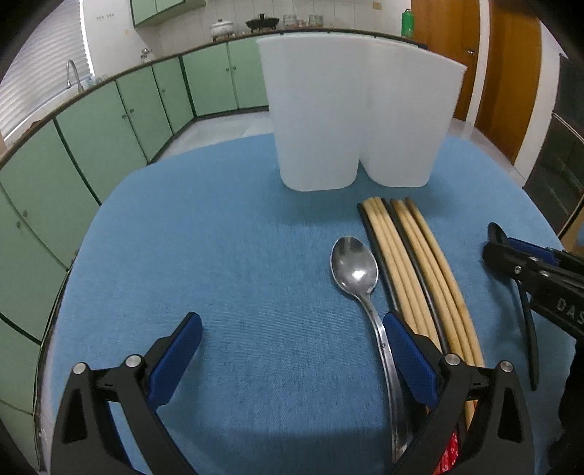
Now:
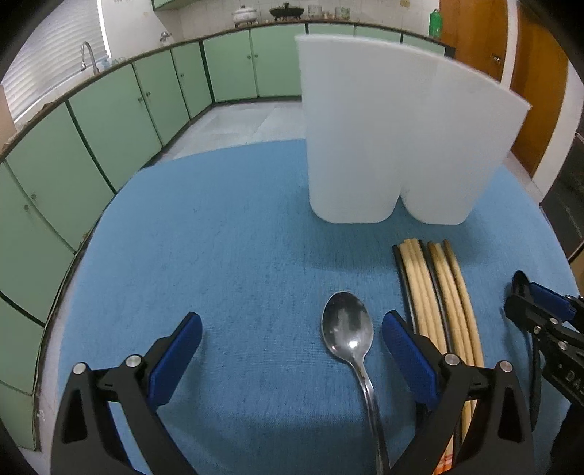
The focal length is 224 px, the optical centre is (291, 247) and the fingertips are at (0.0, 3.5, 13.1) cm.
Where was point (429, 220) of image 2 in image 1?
[391, 184]
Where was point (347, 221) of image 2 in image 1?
[315, 189]
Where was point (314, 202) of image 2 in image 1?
[285, 177]
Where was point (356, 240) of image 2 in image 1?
[323, 203]
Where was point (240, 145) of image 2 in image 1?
[215, 143]
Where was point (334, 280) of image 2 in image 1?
[305, 235]
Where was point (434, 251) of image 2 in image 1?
[397, 206]
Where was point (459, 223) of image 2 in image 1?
[421, 185]
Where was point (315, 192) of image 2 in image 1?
[284, 168]
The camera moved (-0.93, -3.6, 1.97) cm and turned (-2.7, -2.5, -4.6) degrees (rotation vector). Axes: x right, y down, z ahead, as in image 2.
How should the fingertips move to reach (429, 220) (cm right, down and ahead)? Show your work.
Same point in image 1: (391, 184)
Lens distortion: too large to triangulate
Depth by eye ≈ 14.7 cm
Right of the camera ≈ 10.5 cm
Down from the camera ≈ -2.1 cm
Offset = (right, down, depth) - fingertips = (10.5, -2.1, 14.7) - (0.0, 3.5, 13.1) = (10.5, -5.6, 1.6) cm
Between the fingers? no
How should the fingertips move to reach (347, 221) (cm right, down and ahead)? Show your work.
Same point in image 1: (315, 189)
Lens distortion: small
Without the rotation = (315, 189) rotated by (2.7, 2.5, 4.6) degrees = (330, 180)
Disparity in y = 180 - 221 = -41 px
Pixels from centre = 180 - 247 = -67 px
Depth = (focal length · move down - pixels from centre · move ahead) / disparity = (224 · (-3.6) - (-67) · 1.97) / (-41) = (-806.4 - (-131.99)) / (-41) = -674.41 / (-41) = 16.4 cm
Right of the camera = (x - centre x) · depth / focal length = (347 - 291) · 16.4 / 224 = 4.1 cm
Down from the camera = (y - centre y) · depth / focal length = (221 - 247) · 16.4 / 224 = -1.9 cm
Offset = (right, down, depth) - fingertips = (4.1, -1.9, 16.4) - (0.0, 3.5, 13.1) = (4.1, -5.4, 3.3) cm
Between the fingers? no
